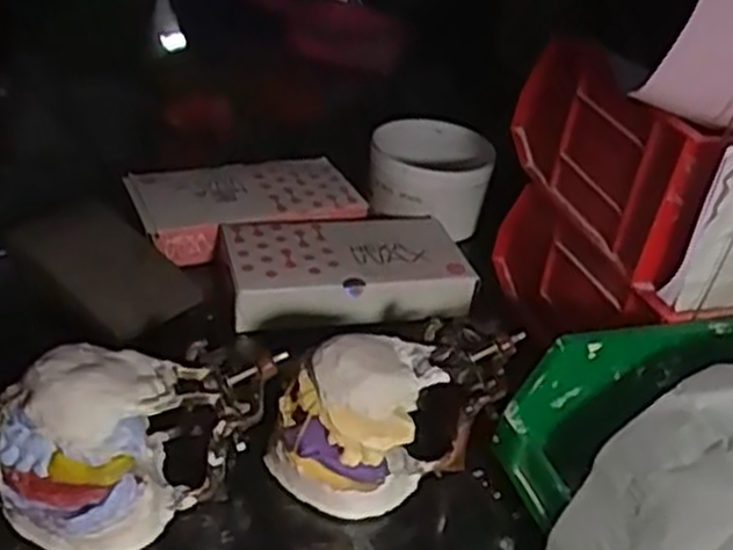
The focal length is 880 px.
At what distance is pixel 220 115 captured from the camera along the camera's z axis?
0.79 m

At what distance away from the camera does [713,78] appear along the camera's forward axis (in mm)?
383

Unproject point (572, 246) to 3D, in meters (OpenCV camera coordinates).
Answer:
(0.118, -0.016, 0.511)

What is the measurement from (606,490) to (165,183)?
38.0 centimetres

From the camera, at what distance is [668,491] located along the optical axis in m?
0.34

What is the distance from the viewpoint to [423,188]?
0.62 meters

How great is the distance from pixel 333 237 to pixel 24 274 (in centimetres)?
19.1

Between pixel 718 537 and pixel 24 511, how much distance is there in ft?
0.91

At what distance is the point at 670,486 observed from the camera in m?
0.34

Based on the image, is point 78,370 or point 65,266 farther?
point 65,266

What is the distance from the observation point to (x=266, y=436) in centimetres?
43.7

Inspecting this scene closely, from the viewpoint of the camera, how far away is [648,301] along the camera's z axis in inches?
17.53

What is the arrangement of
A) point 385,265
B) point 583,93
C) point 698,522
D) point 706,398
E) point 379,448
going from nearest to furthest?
point 698,522, point 706,398, point 379,448, point 583,93, point 385,265

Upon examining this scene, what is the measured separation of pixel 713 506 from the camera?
321mm

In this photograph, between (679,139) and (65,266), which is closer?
(679,139)

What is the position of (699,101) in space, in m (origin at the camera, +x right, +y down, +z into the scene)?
(0.147, -0.076, 0.391)

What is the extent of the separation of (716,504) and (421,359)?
15.8 centimetres

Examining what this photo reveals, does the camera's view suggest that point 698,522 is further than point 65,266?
No

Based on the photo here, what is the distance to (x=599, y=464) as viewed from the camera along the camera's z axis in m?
0.38

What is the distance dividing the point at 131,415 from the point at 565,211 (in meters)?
0.27

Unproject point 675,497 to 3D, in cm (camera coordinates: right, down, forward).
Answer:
(11.7, 8.4, 33.6)

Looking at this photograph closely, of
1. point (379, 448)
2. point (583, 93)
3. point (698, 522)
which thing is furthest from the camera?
point (583, 93)

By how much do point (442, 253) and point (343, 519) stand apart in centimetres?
20.8
